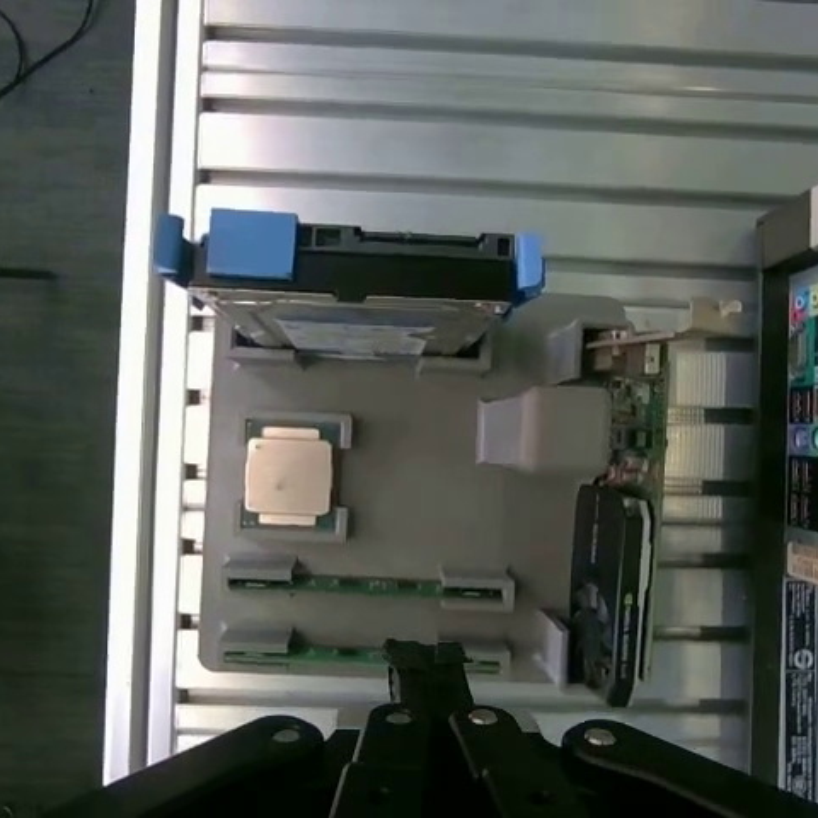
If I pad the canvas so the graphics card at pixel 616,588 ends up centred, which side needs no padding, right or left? Left.
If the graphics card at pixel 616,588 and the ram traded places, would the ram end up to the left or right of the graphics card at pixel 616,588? Right.
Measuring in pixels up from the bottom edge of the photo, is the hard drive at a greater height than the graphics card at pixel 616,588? Yes.
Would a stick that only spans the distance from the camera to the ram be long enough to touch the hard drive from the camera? Yes.
